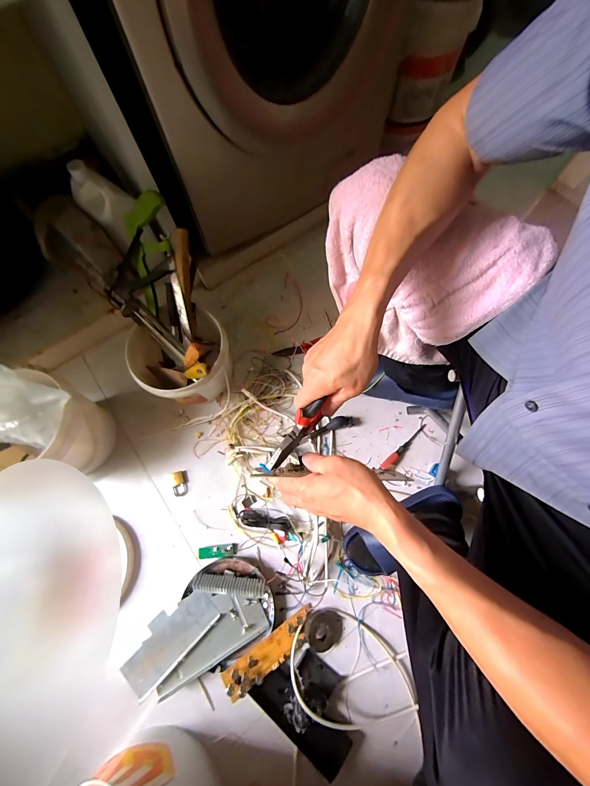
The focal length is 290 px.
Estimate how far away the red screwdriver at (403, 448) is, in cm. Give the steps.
Edges: (380, 469), (424, 424)
Actual size across the line of sight ≈ 15.8 cm
Size in pixels = √((424 − 380)² + (469 − 424)²) = 63 px
Depth = focal length × actual size ÷ size in pixels = 290 × 15.8 ÷ 63 = 72.7 cm
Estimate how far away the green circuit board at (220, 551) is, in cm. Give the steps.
Edges: (197, 553), (237, 549)
Actual size across the line of sight ≈ 9.2 cm
Size in pixels = √((237 − 197)² + (553 − 549)²) = 40 px
Depth = focal length × actual size ÷ size in pixels = 290 × 9.2 ÷ 40 = 66.7 cm
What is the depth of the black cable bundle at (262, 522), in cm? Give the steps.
Edges: (238, 515), (292, 525)
Actual size across the line of sight ≈ 13.1 cm
Size in pixels = √((292 − 238)² + (525 − 515)²) = 55 px
Depth = focal length × actual size ÷ size in pixels = 290 × 13.1 ÷ 55 = 69.1 cm
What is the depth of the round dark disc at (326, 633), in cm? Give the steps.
Edges: (323, 608), (323, 652)
Actual size across the line of sight ≈ 9.4 cm
Size in pixels = 652 − 608 = 44 px
Depth = focal length × actual size ÷ size in pixels = 290 × 9.4 ÷ 44 = 62.0 cm
